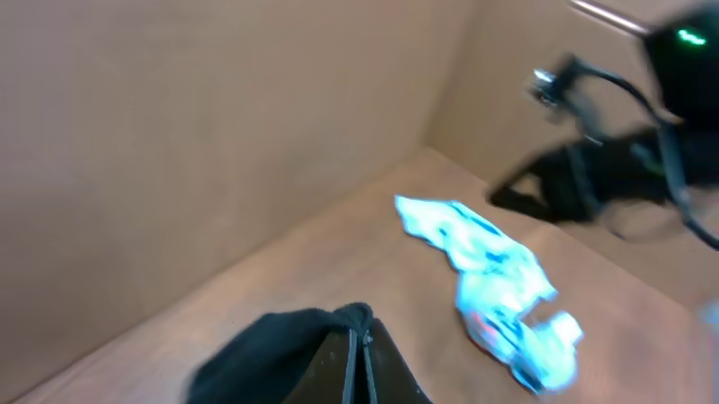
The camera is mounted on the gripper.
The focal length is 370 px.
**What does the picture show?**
A blurry view of a crumpled light-blue and white item lying on a brown surface beside tan walls, with a black robotic device at the right and dark gripper fingers with black fabric at the bottom.

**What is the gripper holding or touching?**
What looks like black fabric.

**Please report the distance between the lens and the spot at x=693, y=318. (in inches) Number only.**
31.7

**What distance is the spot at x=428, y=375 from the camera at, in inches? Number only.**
23.3

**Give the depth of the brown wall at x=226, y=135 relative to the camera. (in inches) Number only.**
18.2

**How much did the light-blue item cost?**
The photo can't show what it cost.

